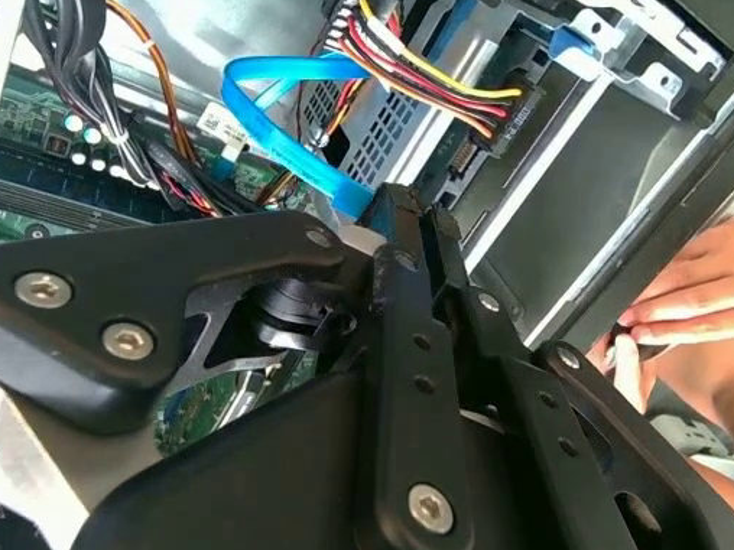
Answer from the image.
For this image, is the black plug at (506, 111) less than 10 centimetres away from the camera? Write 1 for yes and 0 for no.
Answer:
0
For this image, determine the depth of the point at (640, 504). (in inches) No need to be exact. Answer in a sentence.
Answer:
Looking through the camera, the point at (640, 504) is about 4 inches away.
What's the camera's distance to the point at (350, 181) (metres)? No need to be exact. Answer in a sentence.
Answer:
Along the camera's viewing axis, the point at (350, 181) is 0.16 metres out.
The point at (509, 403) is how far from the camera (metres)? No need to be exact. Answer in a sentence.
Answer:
The distance from the camera to the point at (509, 403) is 0.09 metres.
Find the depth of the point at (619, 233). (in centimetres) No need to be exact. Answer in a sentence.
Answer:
The depth of the point at (619, 233) is 21 centimetres.
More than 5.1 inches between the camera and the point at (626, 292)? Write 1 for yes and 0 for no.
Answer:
1
